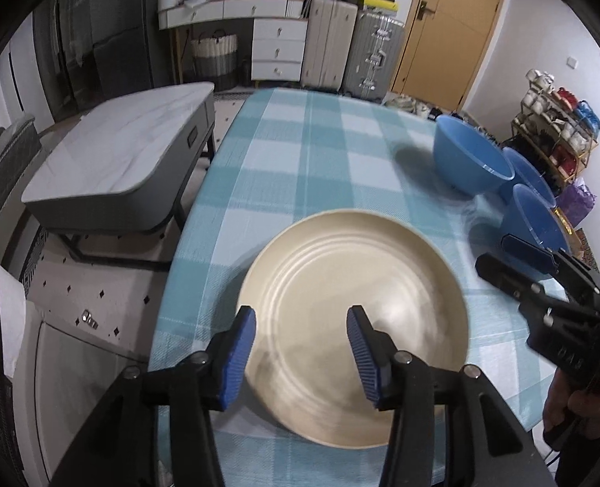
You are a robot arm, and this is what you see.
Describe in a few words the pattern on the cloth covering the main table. blue and white checks
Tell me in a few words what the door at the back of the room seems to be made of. wood
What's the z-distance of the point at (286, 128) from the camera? ~14.6 inches.
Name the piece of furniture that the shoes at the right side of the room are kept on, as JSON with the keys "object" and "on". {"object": "shoes", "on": "shoe rack"}
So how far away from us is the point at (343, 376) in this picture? ~6.8 inches.
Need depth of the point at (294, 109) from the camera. ~16.5 inches.
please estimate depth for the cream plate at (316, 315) ~7.8 inches.
